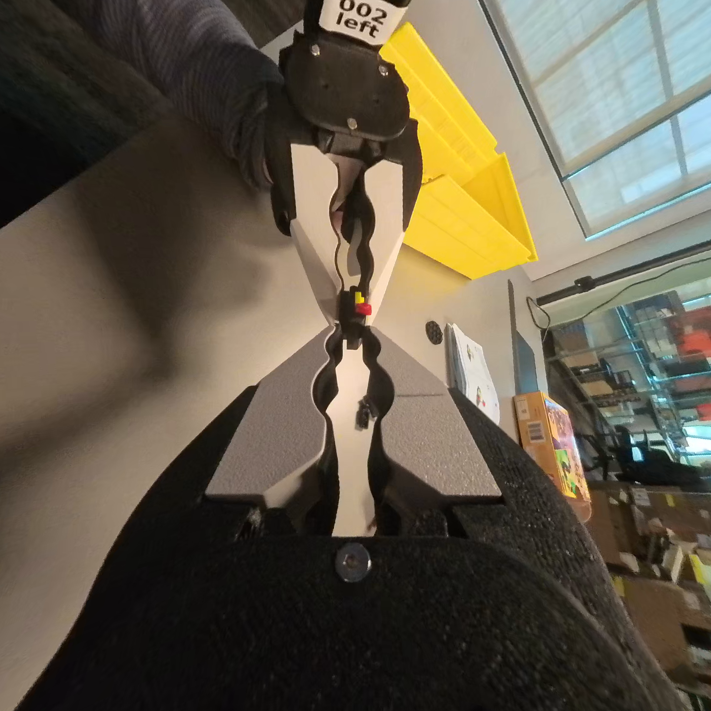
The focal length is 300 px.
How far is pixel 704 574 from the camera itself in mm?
4120

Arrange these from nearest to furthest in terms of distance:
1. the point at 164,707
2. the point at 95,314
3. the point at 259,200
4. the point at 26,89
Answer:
the point at 164,707
the point at 95,314
the point at 259,200
the point at 26,89

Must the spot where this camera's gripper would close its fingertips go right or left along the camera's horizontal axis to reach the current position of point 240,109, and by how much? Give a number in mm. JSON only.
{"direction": "left", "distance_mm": 77}

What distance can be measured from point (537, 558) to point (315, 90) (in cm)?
21.2

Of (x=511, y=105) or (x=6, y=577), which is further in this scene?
(x=511, y=105)

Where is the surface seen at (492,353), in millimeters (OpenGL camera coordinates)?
(235, 3, -511)

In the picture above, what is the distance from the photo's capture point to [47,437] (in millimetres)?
132

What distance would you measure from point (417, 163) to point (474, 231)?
234 millimetres

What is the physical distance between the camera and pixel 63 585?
0.407ft

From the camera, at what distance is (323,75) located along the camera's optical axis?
0.524 ft

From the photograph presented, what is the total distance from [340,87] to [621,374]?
490.0 centimetres

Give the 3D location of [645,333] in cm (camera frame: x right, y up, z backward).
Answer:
(283.5, 21.9, -291.9)

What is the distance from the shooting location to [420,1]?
1.880 meters

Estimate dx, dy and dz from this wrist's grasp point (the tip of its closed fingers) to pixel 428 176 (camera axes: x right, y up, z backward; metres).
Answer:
(0.128, 0.298, -0.366)

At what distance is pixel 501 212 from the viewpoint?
1.673 feet

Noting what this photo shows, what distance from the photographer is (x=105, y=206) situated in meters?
0.172

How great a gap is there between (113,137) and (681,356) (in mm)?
4628

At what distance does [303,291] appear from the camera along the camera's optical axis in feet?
0.847

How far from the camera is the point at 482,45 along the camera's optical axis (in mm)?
1986

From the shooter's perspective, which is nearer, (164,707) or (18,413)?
(164,707)

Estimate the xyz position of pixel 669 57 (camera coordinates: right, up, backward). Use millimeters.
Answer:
(2016, 1916, -1916)

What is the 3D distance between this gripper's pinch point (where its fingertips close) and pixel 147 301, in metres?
0.124

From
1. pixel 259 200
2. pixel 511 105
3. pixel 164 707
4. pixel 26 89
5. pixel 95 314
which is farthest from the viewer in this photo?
pixel 511 105

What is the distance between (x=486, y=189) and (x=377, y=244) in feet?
1.581

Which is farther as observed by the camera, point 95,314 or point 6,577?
point 95,314

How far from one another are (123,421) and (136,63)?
25.1 centimetres

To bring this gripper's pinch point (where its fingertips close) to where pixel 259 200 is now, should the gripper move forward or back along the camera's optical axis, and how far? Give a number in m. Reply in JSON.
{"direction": "forward", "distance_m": 0.097}
